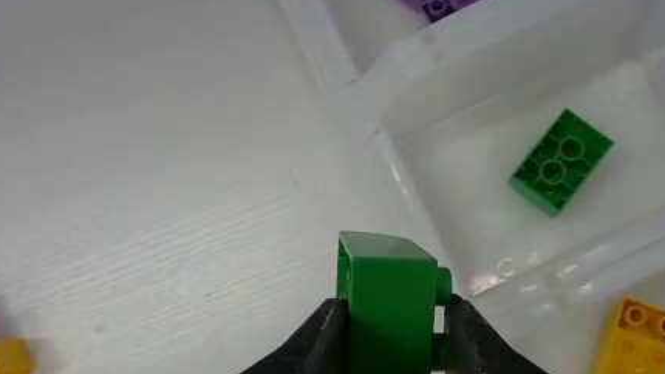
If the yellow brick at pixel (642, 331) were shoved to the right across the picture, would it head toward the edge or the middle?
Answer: the edge
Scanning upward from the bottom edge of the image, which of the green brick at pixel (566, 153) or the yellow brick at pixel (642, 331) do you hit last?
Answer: the green brick
